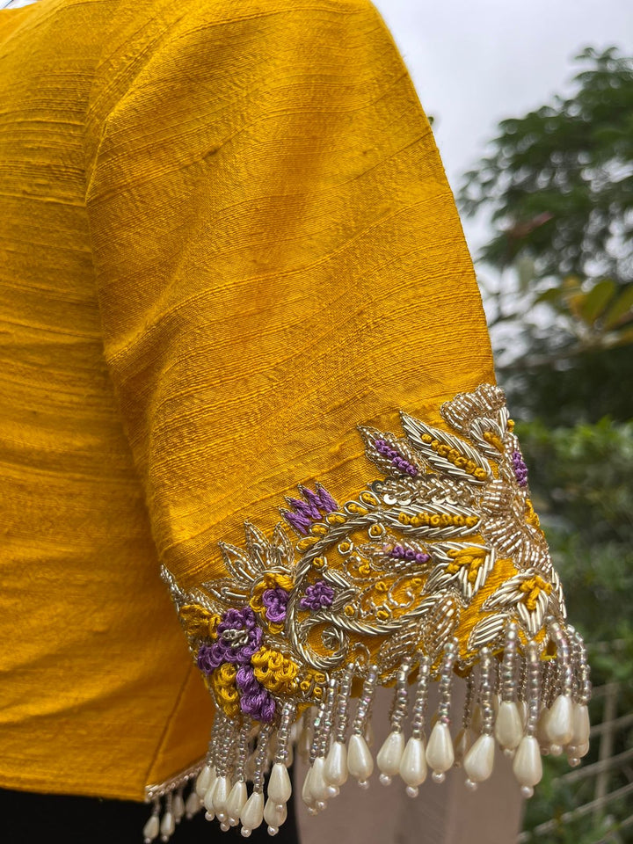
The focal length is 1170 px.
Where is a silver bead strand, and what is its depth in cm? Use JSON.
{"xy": [530, 741], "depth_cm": 34.5}
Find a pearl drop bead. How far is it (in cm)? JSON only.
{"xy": [440, 748], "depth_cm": 34.8}
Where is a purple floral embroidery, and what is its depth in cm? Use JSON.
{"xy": [232, 641], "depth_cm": 37.3}
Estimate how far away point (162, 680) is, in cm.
44.4
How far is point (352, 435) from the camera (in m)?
0.378
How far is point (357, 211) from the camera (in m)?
0.398
